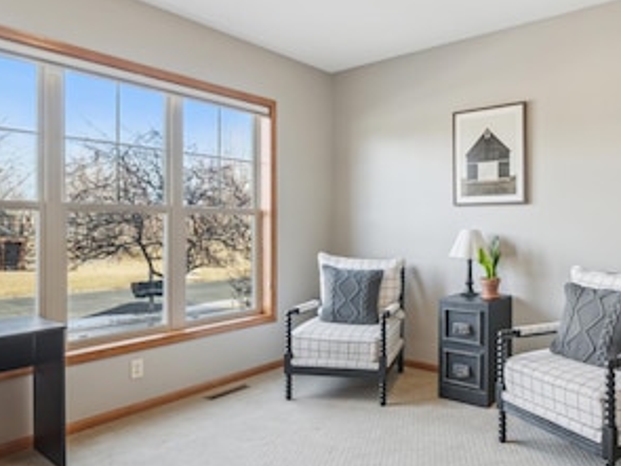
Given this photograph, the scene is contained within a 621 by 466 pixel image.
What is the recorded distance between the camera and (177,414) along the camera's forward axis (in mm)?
3484

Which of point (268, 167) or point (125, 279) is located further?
point (268, 167)

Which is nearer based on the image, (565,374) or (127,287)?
(565,374)

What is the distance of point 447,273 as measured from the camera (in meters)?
3.93

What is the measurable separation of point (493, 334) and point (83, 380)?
8.35 feet

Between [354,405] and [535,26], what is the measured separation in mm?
2939

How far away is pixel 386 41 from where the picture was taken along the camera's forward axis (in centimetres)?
392

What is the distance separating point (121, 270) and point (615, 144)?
3.36 metres

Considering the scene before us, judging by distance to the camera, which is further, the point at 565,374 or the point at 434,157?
the point at 434,157

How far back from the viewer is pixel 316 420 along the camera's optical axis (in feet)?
10.5

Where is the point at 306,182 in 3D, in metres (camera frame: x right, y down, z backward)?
(0.02, -0.46, -4.63)

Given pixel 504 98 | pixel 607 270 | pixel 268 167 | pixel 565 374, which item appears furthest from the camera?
pixel 268 167

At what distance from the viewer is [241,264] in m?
4.34

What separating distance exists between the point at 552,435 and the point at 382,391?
1146 millimetres

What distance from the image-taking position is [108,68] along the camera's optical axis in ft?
11.4

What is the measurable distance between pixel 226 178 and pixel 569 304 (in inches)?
108

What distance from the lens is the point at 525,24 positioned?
3.39 m

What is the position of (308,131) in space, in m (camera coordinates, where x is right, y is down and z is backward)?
(0.04, -0.92, -4.64)

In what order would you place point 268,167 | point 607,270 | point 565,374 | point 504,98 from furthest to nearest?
point 268,167
point 504,98
point 607,270
point 565,374

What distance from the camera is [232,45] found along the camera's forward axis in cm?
407

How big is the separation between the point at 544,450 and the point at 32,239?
10.2 feet

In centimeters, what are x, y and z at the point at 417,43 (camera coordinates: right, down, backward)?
(89, -153, -393)

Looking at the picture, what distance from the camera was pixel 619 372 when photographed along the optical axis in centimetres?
226
